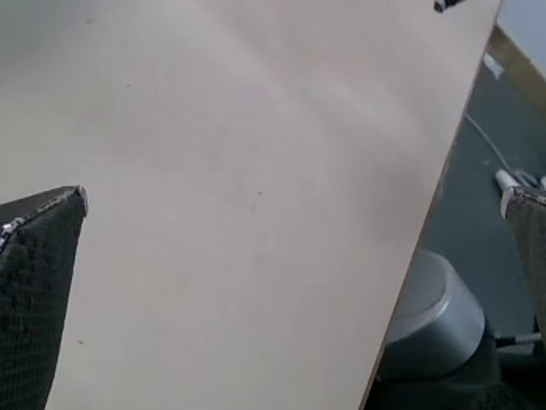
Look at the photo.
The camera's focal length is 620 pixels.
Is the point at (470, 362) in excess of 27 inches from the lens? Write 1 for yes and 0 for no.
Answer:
0
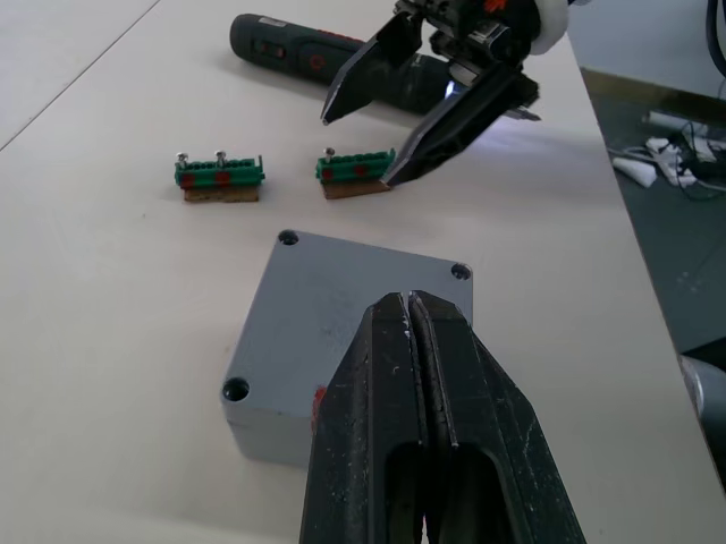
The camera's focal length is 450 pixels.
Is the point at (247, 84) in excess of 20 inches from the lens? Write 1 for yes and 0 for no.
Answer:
0
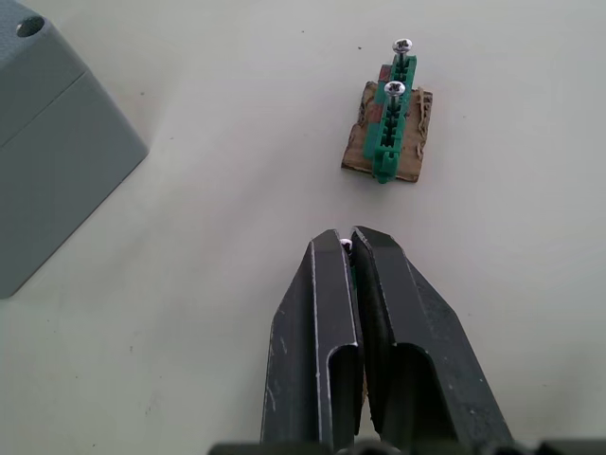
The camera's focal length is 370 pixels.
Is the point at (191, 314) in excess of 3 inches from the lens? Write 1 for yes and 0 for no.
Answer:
1
